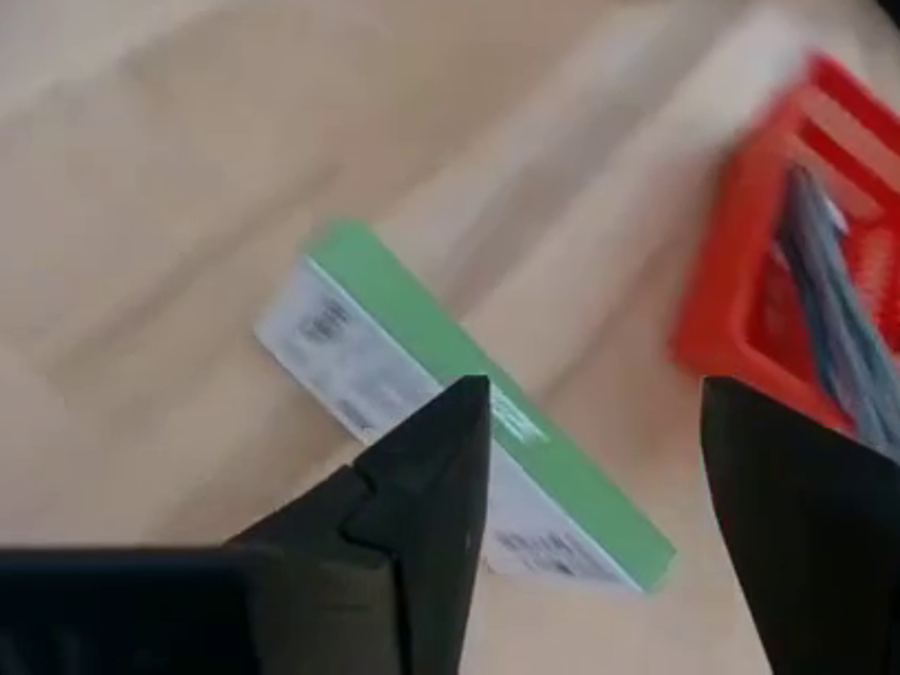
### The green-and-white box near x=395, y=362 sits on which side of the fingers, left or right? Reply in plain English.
Relative to the end effector, the green-and-white box near x=395, y=362 falls on the left.

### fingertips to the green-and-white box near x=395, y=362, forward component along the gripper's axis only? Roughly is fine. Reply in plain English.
Along where the gripper points, the separation between its tips and the green-and-white box near x=395, y=362 is 6 cm.

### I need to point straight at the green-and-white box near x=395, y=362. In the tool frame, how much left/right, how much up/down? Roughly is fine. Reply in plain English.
The sideways and vertical offset from the gripper's axis to the green-and-white box near x=395, y=362 is 4 cm left and 2 cm down.

